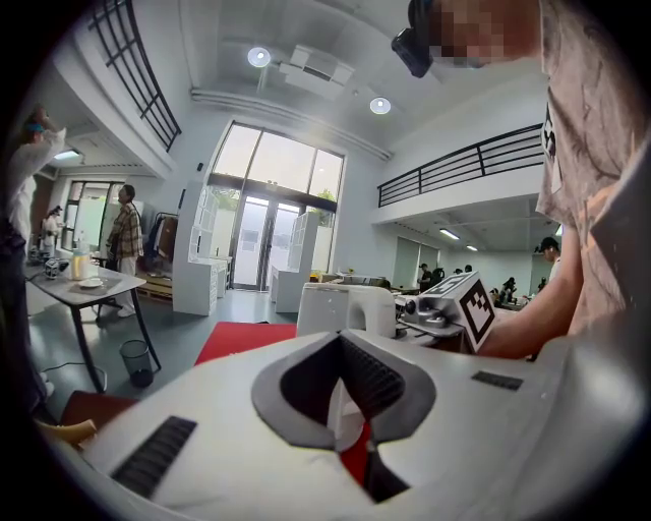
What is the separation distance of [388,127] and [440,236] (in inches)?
157.60

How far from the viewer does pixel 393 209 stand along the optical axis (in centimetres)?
355.3

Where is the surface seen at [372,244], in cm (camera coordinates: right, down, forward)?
(115.8, -36.4, 424.1)

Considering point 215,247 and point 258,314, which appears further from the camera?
point 215,247

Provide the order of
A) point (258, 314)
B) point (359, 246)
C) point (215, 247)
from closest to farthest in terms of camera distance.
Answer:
point (258, 314), point (215, 247), point (359, 246)

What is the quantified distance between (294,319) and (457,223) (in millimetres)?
4281

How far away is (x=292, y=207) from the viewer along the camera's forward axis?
141.45 inches

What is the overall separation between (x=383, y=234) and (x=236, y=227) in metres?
3.913

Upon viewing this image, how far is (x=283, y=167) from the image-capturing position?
338.4 cm

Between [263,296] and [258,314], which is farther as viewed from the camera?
[263,296]

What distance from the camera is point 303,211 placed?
144.54 inches

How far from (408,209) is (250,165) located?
378.5 cm

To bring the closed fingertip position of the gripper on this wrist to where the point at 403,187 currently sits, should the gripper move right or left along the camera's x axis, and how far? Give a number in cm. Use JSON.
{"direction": "right", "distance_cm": 176.1}

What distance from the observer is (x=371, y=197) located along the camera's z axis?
4.165 m

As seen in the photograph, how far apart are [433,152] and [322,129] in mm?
2783

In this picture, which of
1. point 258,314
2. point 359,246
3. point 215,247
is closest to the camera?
point 258,314

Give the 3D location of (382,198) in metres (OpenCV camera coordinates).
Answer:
(1.476, -1.698, 4.153)

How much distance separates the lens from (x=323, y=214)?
3.860 meters

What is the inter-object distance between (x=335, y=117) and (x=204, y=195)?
369.5cm

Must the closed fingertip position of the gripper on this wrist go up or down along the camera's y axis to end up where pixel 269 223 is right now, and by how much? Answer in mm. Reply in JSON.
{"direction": "up", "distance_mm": 855}

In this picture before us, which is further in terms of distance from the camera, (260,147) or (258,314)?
(260,147)

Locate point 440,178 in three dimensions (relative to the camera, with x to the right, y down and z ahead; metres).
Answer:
(2.279, -1.654, 2.598)

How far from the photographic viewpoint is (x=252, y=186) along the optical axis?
122.26 inches

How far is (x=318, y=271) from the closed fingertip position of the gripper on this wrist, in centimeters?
371.4

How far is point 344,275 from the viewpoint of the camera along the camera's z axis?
3479 mm

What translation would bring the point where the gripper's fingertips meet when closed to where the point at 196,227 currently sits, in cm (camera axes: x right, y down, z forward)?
(-188.6, -47.3, 159.7)

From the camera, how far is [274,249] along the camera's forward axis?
11.361 ft
